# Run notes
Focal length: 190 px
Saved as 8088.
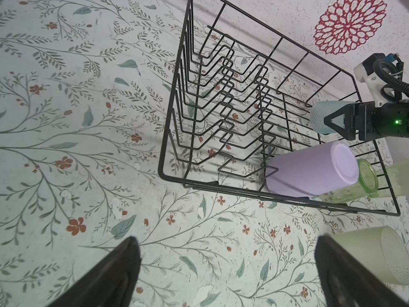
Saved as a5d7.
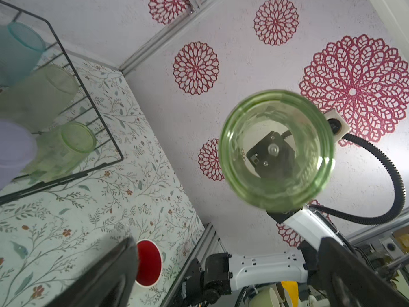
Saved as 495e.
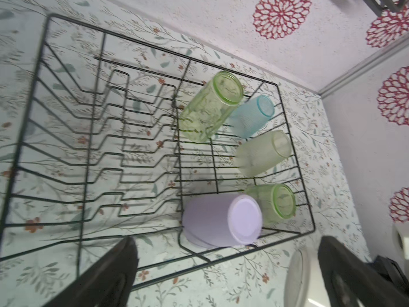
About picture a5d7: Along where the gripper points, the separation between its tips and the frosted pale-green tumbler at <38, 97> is 0.282 meters.
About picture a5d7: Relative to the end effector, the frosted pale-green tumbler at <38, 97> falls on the left.
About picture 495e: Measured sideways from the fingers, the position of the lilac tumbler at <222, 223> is 0.010 meters to the left.
